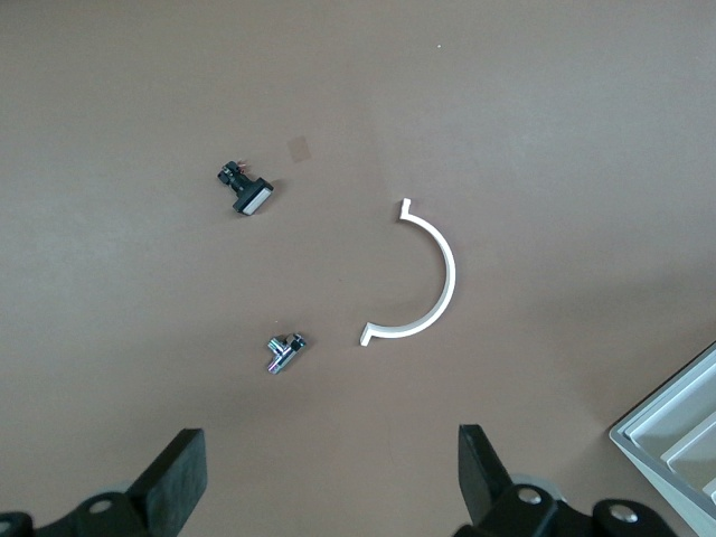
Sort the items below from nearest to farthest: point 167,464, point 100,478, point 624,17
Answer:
point 167,464
point 624,17
point 100,478

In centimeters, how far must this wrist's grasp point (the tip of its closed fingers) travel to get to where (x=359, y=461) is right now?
46.7

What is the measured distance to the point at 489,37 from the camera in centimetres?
53.2

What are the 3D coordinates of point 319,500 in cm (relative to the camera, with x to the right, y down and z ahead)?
(-5.8, 31.3, 59.5)

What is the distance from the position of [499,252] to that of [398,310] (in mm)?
150

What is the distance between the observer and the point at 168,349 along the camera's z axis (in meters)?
0.57

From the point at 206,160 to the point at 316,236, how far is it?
0.17m

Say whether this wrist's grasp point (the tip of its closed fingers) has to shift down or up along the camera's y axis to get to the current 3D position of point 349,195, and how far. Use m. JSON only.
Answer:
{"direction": "up", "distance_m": 0.161}

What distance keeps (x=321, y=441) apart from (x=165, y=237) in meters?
0.34

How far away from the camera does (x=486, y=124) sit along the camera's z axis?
21.37 inches

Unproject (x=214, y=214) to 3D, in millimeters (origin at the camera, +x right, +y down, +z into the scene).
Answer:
(-188, -76, 552)

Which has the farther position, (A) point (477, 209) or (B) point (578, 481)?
(B) point (578, 481)

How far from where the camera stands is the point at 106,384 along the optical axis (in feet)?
1.88

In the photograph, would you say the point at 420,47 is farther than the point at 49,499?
No

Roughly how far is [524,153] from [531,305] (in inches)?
7.72

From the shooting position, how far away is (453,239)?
0.56 metres

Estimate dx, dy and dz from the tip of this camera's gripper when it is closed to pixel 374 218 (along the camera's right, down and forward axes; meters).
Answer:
(0.027, -0.132, 0.390)

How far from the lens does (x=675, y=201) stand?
1.817 feet

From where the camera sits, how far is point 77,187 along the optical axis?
1.796 ft

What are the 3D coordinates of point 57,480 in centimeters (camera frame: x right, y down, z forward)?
(-41.4, 28.2, 58.5)

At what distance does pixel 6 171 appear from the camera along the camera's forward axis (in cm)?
54.4

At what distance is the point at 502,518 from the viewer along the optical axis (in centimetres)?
9.6

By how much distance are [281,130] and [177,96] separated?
13.5 centimetres

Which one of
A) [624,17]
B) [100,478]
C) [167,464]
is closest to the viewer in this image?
[167,464]

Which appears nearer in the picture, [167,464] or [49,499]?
[167,464]

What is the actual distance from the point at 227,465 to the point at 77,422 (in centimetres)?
20.9

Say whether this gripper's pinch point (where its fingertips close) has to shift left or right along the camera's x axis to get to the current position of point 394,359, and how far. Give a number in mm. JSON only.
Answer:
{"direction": "right", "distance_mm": 54}
